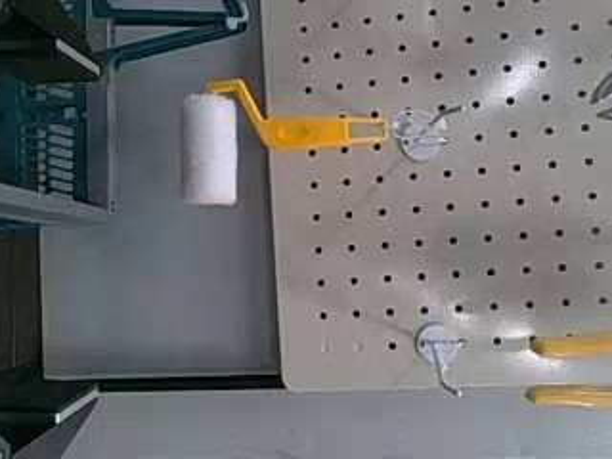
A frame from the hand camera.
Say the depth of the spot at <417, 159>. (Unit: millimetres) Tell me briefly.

It's 360 mm away.

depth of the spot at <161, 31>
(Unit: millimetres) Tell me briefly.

It's roughly 423 mm from the lens.

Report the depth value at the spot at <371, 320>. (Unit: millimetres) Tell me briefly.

359 mm.

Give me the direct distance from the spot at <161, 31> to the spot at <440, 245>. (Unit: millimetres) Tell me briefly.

Best guess: 349 mm.

